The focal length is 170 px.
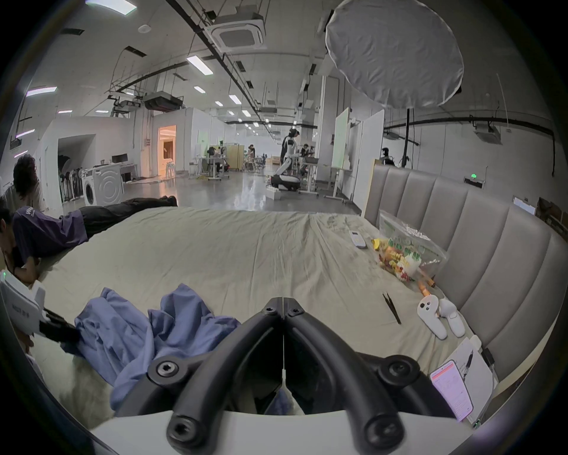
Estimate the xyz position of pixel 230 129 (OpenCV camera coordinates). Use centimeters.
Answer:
(-231.5, -428.7, 626.4)

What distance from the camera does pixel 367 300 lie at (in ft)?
1.236

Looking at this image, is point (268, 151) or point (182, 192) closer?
point (182, 192)

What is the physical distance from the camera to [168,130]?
17.483ft

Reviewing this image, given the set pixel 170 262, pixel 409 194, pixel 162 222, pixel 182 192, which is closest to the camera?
pixel 170 262

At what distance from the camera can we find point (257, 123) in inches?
246.44

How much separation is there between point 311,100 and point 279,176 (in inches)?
180.66

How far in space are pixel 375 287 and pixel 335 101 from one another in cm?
638.4

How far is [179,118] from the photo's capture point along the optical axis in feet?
16.770

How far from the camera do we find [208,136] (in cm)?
616.9

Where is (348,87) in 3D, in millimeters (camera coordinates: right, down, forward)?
(2312, -5036, 4377)

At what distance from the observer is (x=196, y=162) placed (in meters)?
5.828

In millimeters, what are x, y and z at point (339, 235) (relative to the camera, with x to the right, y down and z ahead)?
(251, 34, 733)

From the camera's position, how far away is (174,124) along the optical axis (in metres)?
5.160

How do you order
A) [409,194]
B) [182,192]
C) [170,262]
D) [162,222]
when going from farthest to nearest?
[182,192], [162,222], [409,194], [170,262]

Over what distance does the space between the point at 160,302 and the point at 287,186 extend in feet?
12.481

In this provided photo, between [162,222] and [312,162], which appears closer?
[162,222]

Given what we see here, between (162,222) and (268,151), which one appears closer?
(162,222)

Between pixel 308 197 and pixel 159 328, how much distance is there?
3.506 metres

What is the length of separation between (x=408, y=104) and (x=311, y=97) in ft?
22.244

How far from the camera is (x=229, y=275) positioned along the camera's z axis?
0.440 m

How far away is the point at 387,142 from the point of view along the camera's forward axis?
6.537m

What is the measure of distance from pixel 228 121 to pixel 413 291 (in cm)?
815.1
